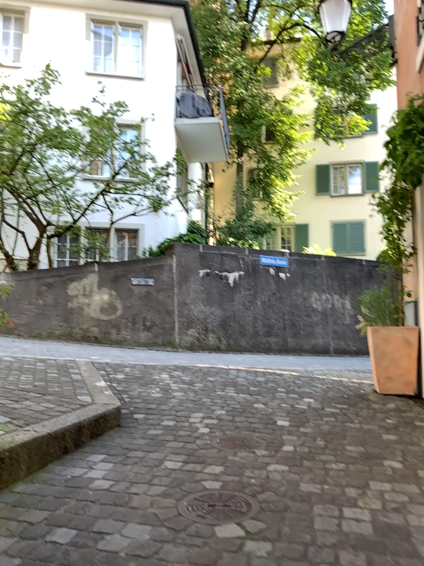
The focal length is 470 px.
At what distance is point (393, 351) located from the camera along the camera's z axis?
4348mm

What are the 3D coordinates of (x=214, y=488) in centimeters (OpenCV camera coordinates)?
(1, 84, 191)

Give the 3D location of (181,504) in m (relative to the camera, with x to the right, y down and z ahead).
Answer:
(-0.12, 0.83, 1.76)

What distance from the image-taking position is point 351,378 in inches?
192

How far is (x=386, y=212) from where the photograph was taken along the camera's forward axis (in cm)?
458

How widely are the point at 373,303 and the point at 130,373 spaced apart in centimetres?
247

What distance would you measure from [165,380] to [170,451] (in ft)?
6.29

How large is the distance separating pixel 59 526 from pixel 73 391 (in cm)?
155

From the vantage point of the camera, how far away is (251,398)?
12.0ft

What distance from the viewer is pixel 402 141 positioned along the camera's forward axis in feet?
12.6

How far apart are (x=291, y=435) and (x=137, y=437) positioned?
871mm

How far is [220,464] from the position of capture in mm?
2193

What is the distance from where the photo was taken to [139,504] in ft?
5.77

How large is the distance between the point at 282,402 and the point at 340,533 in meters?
2.01

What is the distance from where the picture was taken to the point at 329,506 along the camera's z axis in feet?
5.70

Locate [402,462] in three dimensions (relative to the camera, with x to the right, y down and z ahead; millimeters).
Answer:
(906, 865, 2252)

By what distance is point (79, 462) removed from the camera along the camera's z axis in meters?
2.22
